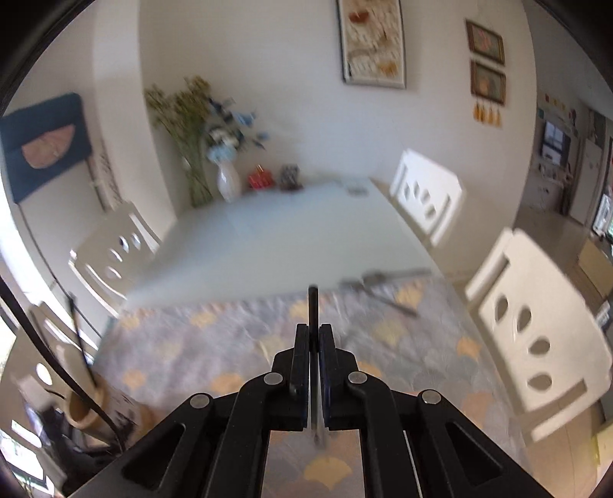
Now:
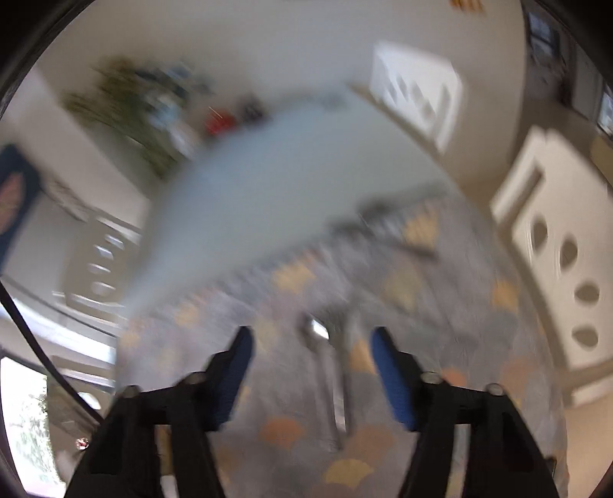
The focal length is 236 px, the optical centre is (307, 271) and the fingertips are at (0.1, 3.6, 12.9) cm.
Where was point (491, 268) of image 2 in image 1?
[459, 329]
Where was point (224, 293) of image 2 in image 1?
[242, 309]
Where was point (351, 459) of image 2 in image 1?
[332, 458]
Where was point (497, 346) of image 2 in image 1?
[460, 381]
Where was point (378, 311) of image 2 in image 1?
[368, 344]
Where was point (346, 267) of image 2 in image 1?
[349, 311]
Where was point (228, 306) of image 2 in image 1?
[245, 319]
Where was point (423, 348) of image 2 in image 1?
[400, 374]
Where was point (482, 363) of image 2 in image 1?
[447, 391]
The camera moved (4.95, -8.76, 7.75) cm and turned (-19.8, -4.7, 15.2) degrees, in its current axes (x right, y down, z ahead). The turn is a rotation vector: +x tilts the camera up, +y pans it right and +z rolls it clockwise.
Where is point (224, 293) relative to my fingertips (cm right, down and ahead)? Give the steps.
Same point in image 1: (242, 309)
Lens distortion: small
With the camera's turn undone = (242, 309) rotated by (19.8, 4.7, -15.2) degrees = (264, 241)
Shift in y = 241 − 293 = -52 px
Pixels from centre = 241 − 271 = -30 px
Depth = (focal length × move down − pixels from centre × move ahead) ÷ shift = (236 × (-8.76) − (-30) × 7.75) ÷ (-52) = (-2067.36 − (-232.5)) ÷ (-52) = -1834.86 ÷ (-52) = 35.3 cm
Right of the camera ≈ -13.1 cm
Down from the camera ≈ 3.5 cm
Offset = (right, down, depth) − fingertips = (-13.1, 3.5, 35.3) − (0.1, 3.6, 12.9) = (-13.2, -0.1, 22.4) cm
Would closing now pinch that exact spot? no
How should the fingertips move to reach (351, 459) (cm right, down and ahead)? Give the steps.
Same point in image 1: (332, 458)
Lens distortion: too large to triangulate
Depth ≈ 20.0 cm
Right of the camera ≈ 5.0 cm
Down from the camera ≈ 21.1 cm
Offset = (right, down, depth) − fingertips = (5.0, 21.1, 20.0) − (0.1, 3.6, 12.9) = (4.9, 17.5, 7.1) cm
Would closing now pinch that exact spot? no
